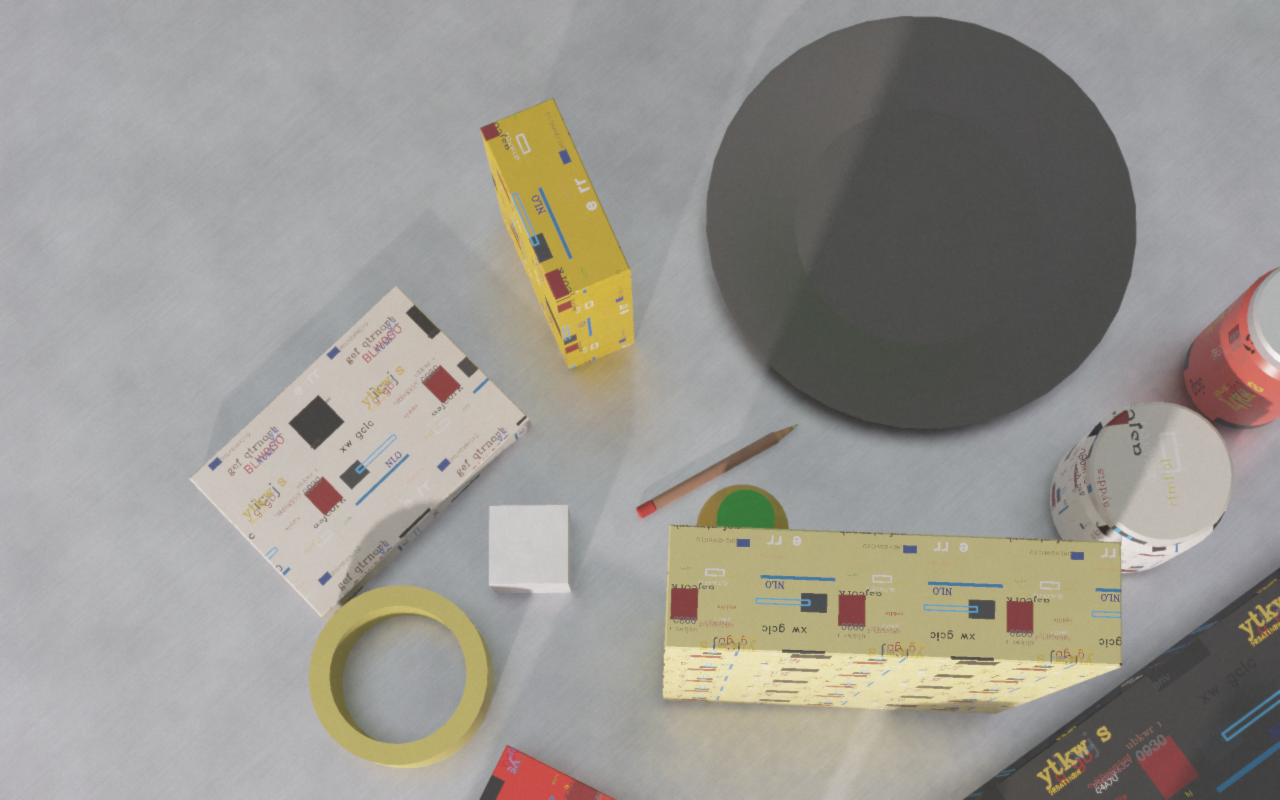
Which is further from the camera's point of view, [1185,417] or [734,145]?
[734,145]

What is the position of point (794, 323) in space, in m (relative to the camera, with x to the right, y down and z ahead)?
(0.091, -0.045, 1.222)

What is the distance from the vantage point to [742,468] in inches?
47.90

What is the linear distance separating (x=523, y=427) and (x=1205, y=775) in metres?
0.43

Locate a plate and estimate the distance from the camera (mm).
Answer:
(921, 222), 1243 mm

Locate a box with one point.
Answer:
(361,452)

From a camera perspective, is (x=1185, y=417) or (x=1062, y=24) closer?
(x=1185, y=417)

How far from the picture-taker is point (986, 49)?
4.105 ft

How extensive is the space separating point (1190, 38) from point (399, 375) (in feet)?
1.72

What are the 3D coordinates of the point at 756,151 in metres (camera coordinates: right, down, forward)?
(0.070, -0.149, 1.242)

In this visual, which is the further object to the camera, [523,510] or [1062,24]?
[1062,24]

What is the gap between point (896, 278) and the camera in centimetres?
123.6

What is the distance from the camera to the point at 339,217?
49.24 inches

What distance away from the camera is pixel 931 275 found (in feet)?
4.05

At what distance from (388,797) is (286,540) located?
0.517ft

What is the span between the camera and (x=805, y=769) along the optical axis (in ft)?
3.87

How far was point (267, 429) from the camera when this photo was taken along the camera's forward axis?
3.935 ft

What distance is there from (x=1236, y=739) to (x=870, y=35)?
46.3cm

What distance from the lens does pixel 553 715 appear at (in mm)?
1188
